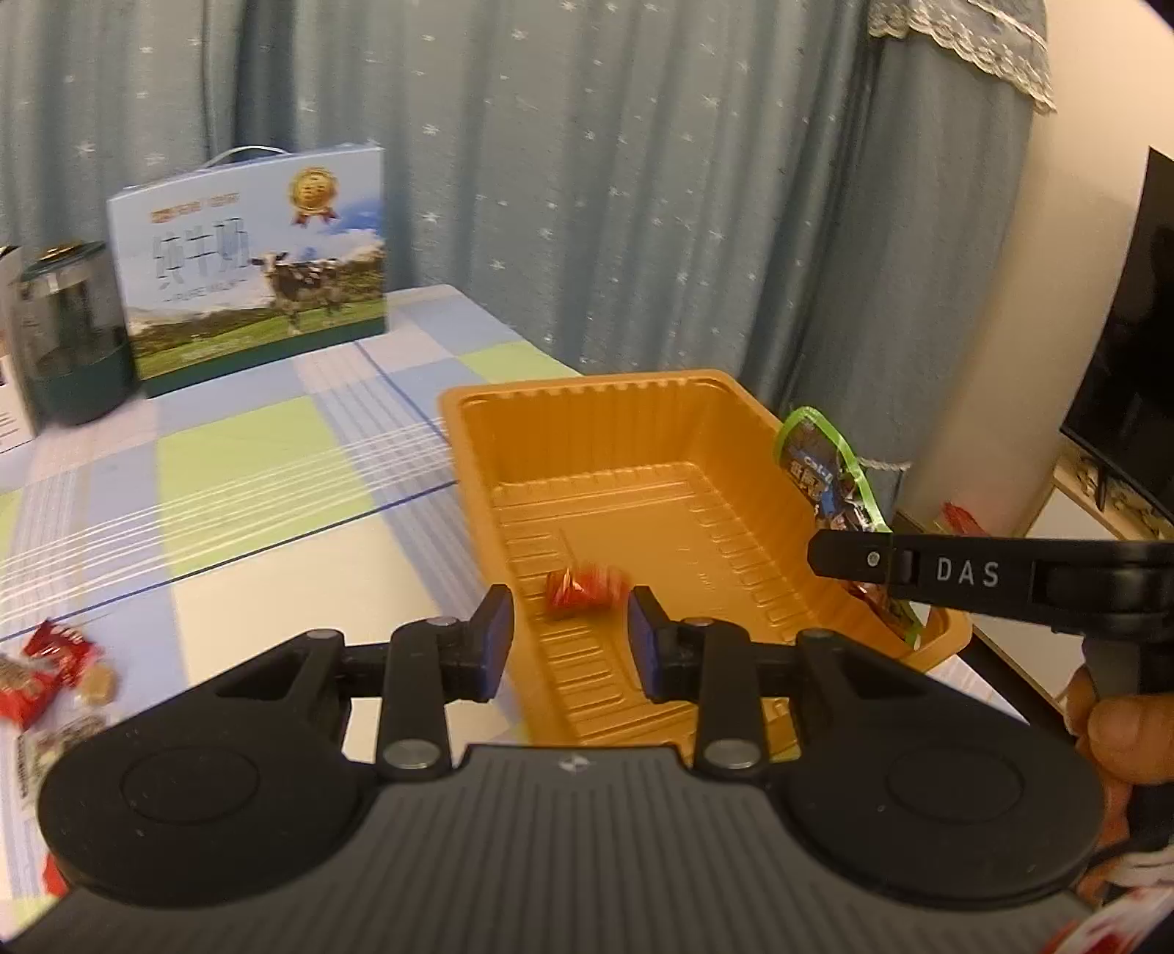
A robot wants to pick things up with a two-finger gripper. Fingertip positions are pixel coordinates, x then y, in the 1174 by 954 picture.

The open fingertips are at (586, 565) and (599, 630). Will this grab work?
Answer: Yes

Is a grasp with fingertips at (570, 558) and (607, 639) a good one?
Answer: Yes

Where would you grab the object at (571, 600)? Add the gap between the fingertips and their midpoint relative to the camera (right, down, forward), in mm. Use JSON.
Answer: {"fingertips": [[585, 556], [589, 642]], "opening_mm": 62, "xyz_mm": [8, 72, 295]}

